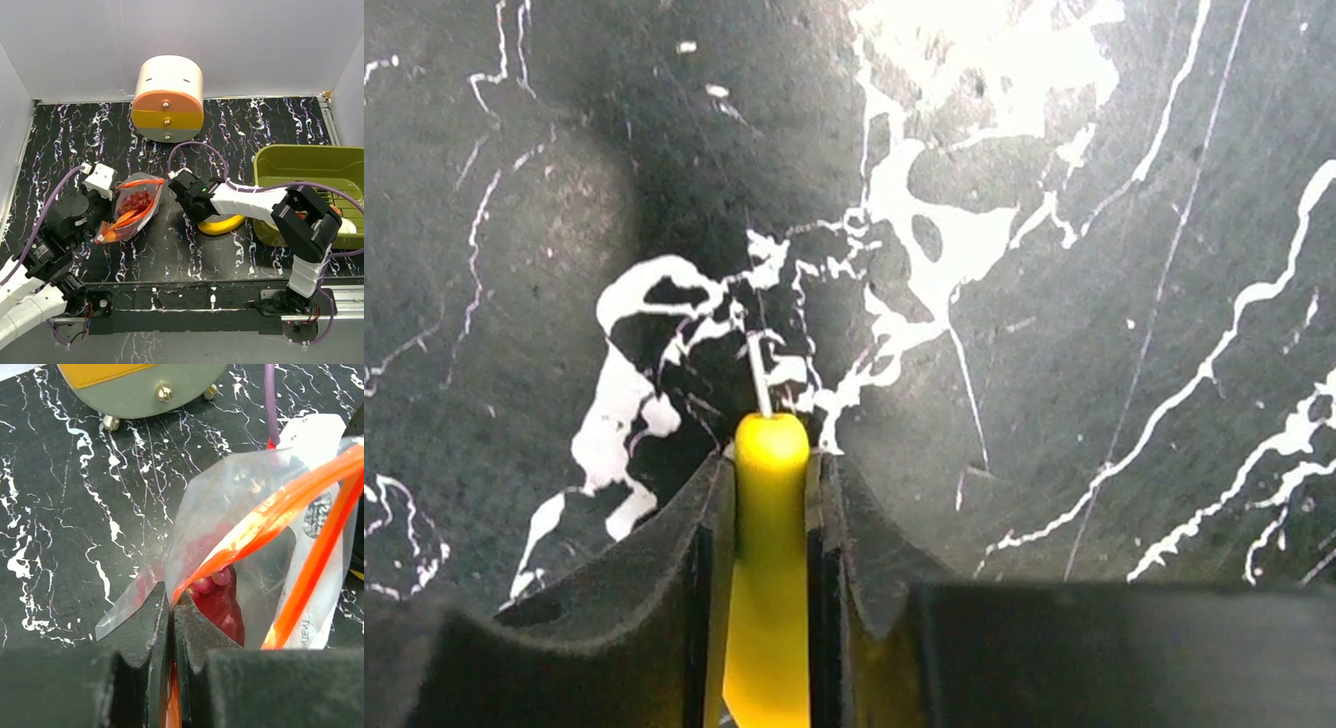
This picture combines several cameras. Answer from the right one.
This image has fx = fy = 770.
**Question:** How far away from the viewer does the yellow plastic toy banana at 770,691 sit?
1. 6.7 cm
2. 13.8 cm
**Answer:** 2

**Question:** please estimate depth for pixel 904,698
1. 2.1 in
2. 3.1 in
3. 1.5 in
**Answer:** 3

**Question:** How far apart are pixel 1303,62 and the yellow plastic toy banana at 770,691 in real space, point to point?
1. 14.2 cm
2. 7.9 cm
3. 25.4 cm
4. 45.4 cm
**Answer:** 1

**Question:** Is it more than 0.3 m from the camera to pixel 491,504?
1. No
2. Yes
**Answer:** 1

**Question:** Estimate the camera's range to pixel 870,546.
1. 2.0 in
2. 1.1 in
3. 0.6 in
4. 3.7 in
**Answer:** 4

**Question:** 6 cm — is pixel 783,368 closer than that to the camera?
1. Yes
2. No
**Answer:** 2

